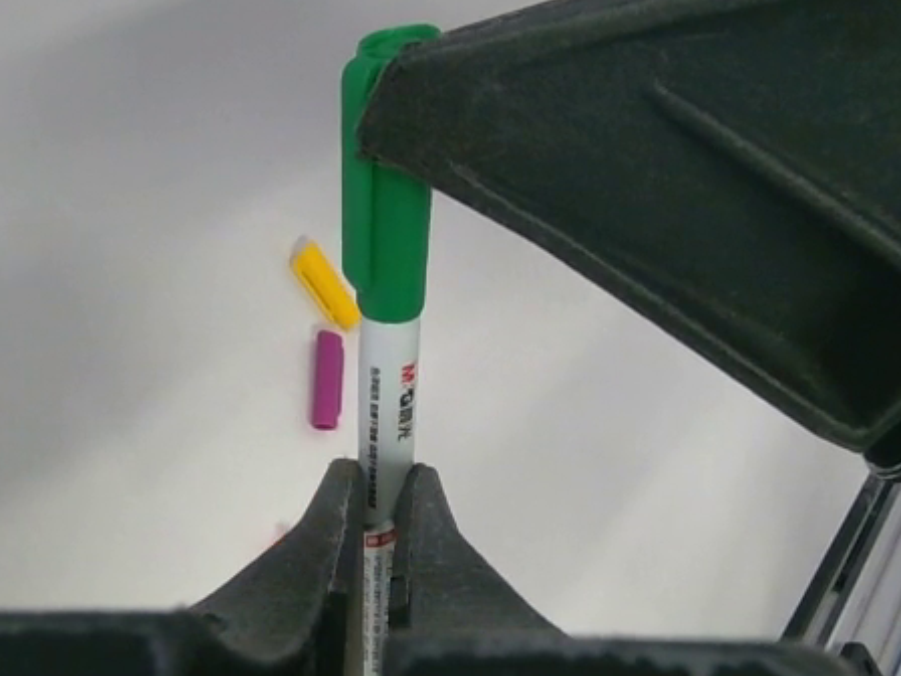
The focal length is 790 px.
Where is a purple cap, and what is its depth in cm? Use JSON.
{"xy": [330, 353], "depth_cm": 33.9}
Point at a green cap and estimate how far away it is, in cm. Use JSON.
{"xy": [383, 202], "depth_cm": 11.1}
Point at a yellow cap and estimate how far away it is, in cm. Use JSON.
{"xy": [312, 268], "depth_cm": 34.6}
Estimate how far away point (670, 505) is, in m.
0.451
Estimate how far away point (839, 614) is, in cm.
51.8
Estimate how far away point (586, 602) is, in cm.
39.6
